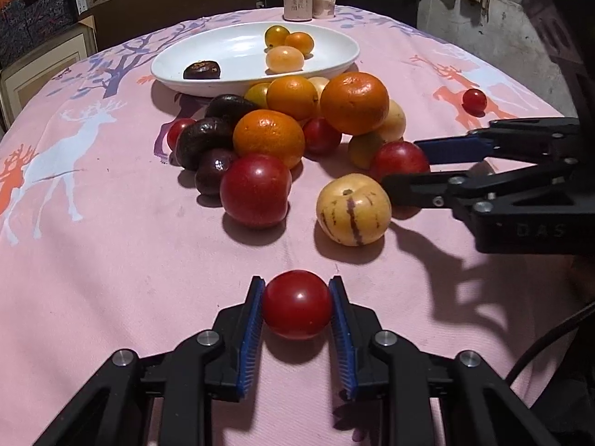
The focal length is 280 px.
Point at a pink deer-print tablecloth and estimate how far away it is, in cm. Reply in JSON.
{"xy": [116, 235], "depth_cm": 15.4}
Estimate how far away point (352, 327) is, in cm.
8.4
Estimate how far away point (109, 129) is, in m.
0.239
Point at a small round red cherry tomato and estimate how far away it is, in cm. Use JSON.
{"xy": [297, 305], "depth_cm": 9.8}
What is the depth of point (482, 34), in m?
1.087
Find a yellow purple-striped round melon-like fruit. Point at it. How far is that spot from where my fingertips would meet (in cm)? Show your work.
Where the fingertips would meet: at (295, 289), depth ~ 13.1 cm
Yellow purple-striped round melon-like fruit: at (354, 210), depth ~ 13.3 cm
Forward = object depth - fingertip depth = 13.3 - 13.1 = 0.2 cm
Right of the fingertips ~ 2.8 cm
Down from the fingertips ~ -3.8 cm
Distance = sqrt(forward**2 + right**2 + down**2) = sqrt(0.2**2 + 2.8**2 + (-3.8)**2) = 4.7 cm
